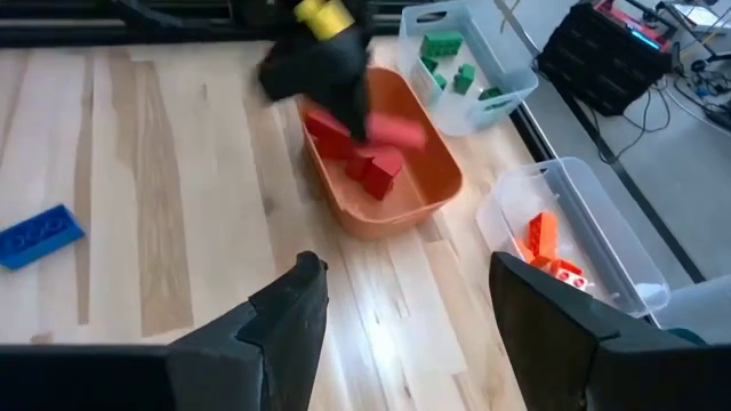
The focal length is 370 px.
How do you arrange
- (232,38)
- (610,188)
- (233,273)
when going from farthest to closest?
1. (610,188)
2. (232,38)
3. (233,273)

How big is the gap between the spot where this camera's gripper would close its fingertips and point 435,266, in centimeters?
35.1

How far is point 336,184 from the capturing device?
0.471 m

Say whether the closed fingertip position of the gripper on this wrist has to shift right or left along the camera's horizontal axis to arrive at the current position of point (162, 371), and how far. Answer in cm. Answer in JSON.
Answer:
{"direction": "left", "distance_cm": 3.2}

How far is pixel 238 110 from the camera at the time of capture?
19.66 inches

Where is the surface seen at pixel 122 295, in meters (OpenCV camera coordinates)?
(-0.246, 0.087, 0.364)

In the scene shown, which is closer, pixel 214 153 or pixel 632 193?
pixel 214 153

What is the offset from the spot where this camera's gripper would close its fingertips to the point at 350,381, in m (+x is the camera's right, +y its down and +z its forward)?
(-0.031, 0.156, 0.260)

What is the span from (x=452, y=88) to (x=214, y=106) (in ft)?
1.198

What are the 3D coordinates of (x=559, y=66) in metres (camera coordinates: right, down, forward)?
(1.066, -0.794, 2.068)

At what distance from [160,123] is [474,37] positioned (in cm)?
52.5

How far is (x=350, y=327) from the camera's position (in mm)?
395

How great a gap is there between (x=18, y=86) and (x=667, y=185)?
8.035 ft

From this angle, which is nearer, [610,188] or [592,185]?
[592,185]

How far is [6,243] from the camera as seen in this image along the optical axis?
34.6cm

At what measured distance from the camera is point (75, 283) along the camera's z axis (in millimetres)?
361

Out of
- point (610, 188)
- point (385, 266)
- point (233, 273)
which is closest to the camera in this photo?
point (233, 273)

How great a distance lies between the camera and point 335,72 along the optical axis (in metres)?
0.208

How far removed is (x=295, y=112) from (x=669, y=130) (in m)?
2.472

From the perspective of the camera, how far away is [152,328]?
0.356 meters

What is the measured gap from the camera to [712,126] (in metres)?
2.230

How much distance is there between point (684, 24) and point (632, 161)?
122.8 cm

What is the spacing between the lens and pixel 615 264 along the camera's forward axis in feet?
1.540

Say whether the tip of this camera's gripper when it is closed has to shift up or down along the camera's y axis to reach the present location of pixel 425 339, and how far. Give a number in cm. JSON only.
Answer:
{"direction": "down", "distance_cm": 12.7}

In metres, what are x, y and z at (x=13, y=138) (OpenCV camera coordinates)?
(-0.406, -0.078, 0.416)

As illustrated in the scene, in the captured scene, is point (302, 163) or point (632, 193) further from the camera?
point (632, 193)

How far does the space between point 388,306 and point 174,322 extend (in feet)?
0.724
